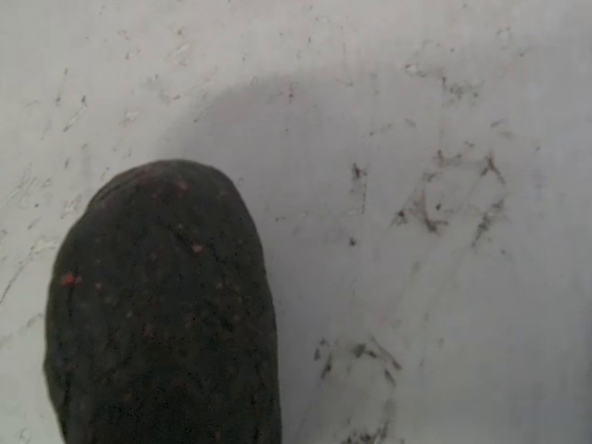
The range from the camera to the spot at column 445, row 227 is one hundred forty millimetres.
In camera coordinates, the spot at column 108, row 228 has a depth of one hundred ten millimetres.
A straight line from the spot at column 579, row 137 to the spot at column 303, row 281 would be eighty millimetres long.
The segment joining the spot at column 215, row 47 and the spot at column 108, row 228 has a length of seventy-two millimetres.
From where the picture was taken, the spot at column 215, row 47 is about one hundred fifty-nine millimetres away.
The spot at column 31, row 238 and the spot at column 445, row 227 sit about one hundred twenty-four millimetres from each other.
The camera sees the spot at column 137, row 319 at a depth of one hundred five millimetres.
